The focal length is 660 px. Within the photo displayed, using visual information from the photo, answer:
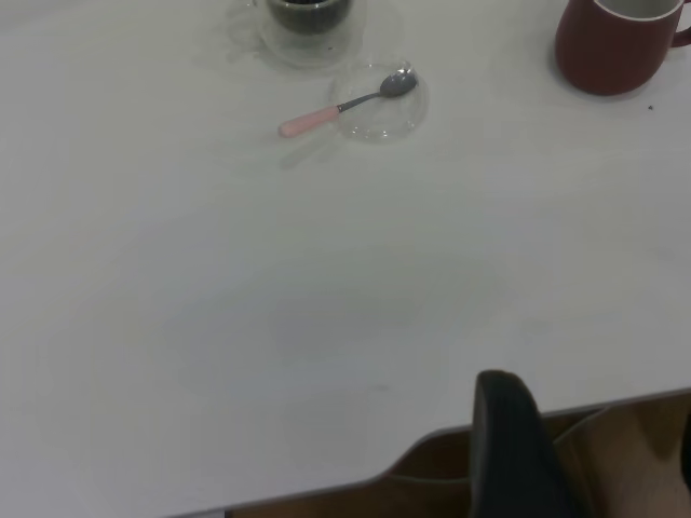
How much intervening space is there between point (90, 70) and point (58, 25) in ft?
0.230

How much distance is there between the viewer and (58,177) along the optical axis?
56.8cm

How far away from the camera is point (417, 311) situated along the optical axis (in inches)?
19.94

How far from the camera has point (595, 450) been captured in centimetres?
107.1

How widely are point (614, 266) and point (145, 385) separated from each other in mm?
367

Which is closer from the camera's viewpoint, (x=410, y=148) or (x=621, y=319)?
(x=621, y=319)

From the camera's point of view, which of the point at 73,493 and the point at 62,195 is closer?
the point at 73,493

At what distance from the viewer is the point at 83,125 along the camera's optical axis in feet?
1.936

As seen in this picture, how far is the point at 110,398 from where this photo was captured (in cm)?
48.4

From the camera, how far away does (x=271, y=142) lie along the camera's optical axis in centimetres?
57.7

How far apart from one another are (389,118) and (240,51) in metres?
0.160

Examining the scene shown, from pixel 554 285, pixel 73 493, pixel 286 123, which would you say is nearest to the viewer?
pixel 73 493

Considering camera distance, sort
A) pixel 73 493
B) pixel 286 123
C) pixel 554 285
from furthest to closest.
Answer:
pixel 286 123
pixel 554 285
pixel 73 493

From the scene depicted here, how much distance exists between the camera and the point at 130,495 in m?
0.455

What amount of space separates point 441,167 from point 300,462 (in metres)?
0.266

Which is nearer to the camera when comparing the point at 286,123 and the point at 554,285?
the point at 554,285

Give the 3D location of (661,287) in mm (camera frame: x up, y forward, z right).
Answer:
(-16, 509, 235)

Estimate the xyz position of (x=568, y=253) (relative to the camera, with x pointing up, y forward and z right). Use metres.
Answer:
(0.011, 0.524, 0.170)

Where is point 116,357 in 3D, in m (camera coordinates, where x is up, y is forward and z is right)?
(-0.068, 0.497, -0.177)

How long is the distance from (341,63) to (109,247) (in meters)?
0.265

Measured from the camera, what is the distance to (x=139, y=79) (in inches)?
24.06

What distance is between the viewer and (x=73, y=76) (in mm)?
615

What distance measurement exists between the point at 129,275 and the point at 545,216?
0.337m
